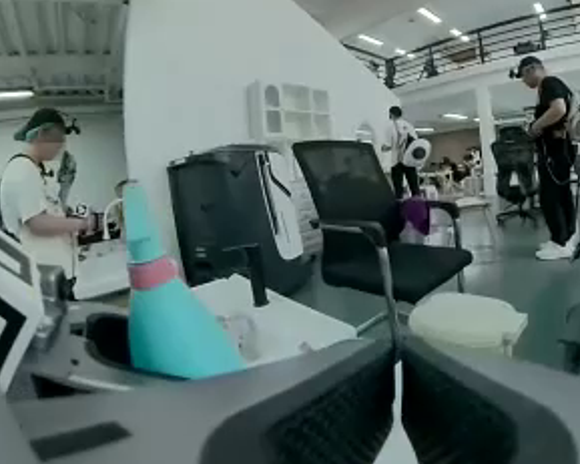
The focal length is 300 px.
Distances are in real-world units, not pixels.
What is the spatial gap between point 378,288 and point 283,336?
40.2 cm

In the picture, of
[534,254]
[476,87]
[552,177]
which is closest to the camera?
[552,177]

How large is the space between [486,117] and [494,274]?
4057mm

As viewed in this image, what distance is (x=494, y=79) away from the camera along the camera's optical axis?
405.4 centimetres

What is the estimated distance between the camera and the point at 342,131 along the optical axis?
386.8cm

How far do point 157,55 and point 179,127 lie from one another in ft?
1.872

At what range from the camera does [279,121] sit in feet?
10.706

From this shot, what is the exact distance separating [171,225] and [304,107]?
82.16 inches

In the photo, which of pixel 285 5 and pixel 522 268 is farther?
pixel 285 5

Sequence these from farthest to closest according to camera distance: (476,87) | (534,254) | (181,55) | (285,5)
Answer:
(476,87) → (285,5) → (181,55) → (534,254)

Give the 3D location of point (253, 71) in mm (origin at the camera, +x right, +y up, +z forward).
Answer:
(-461, 1651, 3060)

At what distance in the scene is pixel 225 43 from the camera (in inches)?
111.28

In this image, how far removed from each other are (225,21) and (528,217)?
12.814 ft

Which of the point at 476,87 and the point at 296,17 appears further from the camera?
the point at 476,87

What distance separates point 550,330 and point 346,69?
13.127 ft

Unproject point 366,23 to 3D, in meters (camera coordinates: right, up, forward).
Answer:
(1.431, 4.762, 5.867)

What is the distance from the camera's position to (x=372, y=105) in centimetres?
420.2

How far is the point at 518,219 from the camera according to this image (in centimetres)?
284.0

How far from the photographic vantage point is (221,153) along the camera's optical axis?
1.841 meters

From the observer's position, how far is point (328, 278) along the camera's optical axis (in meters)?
1.185

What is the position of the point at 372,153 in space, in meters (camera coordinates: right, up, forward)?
(0.389, 0.385, 1.425)

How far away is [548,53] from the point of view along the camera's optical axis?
3.089m

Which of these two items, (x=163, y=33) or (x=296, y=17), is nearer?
(x=163, y=33)
